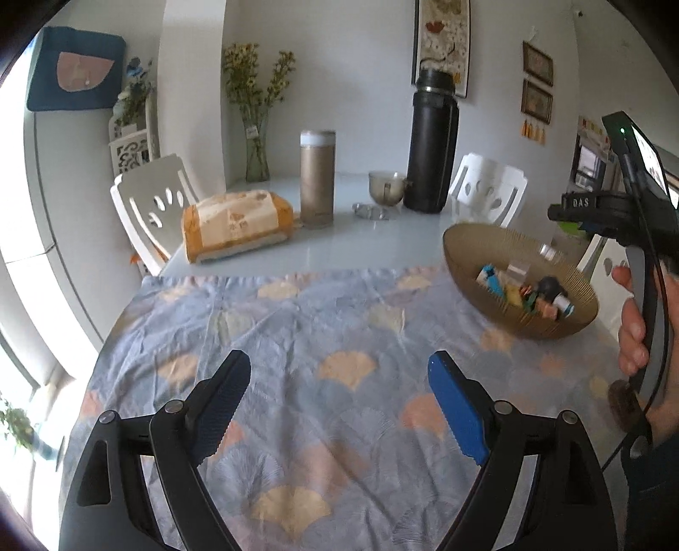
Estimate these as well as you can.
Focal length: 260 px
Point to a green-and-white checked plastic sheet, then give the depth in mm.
Not in frame

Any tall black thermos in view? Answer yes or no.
Yes

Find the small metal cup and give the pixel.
(385, 188)

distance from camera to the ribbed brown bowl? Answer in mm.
About 402 mm

